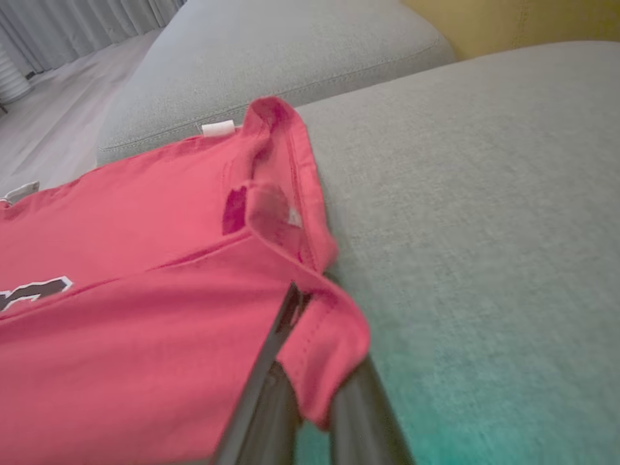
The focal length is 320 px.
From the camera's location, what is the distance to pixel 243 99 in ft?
1.444

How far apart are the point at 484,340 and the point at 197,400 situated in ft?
0.347

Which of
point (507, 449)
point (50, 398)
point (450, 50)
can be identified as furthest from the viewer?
point (450, 50)

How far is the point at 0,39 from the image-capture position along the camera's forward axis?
263.6cm

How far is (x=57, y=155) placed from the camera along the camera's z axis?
1417 millimetres

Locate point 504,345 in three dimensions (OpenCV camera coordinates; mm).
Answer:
(69, 40, 109)

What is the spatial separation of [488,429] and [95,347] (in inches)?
6.12

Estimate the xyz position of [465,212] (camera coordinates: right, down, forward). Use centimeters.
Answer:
(7.6, -1.0, 15.6)

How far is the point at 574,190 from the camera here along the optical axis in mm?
153

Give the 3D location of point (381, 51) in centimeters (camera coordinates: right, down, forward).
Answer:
(9.5, -23.9, 43.9)

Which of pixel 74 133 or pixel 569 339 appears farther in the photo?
pixel 74 133

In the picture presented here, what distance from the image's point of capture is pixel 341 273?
0.144 metres

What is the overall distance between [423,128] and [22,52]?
401.5cm

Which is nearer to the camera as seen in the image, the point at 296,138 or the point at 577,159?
the point at 577,159

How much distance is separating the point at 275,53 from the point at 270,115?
258mm

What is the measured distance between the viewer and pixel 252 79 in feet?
1.469

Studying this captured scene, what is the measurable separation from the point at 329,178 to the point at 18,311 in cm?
18.0

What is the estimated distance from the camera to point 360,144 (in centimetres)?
22.0

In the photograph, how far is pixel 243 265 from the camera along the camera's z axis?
0.462 feet

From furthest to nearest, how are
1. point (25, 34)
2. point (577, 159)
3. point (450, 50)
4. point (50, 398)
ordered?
point (25, 34), point (450, 50), point (577, 159), point (50, 398)

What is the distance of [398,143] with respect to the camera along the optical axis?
0.694 feet

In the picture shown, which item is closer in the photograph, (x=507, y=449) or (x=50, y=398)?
(x=507, y=449)

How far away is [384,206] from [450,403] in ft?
0.325
